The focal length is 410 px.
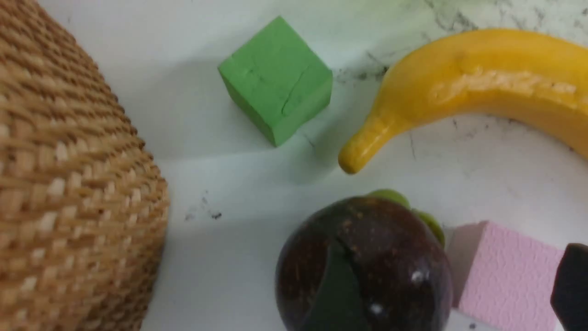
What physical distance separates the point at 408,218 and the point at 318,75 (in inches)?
2.75

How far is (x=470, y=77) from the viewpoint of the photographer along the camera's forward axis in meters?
0.174

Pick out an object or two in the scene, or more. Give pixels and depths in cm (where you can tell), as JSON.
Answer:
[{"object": "dark-purple mangosteen", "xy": [367, 257]}, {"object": "pink cube", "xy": [496, 271], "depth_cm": 15.0}]

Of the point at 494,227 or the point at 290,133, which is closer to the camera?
the point at 494,227

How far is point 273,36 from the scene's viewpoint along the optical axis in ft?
0.572

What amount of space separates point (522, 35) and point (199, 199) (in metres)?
0.161

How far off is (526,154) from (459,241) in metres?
0.066

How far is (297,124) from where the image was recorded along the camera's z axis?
0.195 metres

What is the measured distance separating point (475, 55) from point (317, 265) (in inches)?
4.44

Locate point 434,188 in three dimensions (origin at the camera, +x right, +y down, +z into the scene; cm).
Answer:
(6.6, 0.9, 20.1)

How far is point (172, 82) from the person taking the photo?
211mm

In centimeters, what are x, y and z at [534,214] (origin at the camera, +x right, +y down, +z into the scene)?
(11.3, 2.1, 19.9)

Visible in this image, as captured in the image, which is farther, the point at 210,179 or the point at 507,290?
the point at 210,179

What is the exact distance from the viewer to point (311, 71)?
16.9cm

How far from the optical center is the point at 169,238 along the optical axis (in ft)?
0.621

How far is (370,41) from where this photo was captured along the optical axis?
221 millimetres

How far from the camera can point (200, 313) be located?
0.594 ft

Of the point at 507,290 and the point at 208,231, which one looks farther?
the point at 208,231
